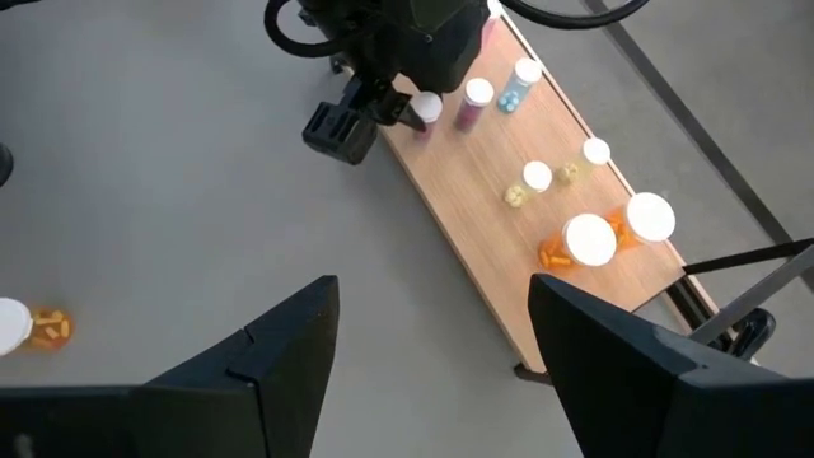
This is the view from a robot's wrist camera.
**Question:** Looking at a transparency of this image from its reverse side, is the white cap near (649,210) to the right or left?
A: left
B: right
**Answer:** A: left

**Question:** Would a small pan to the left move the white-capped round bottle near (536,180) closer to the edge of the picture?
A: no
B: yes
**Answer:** B: yes

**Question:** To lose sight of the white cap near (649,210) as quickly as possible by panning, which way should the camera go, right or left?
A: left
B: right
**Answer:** A: left

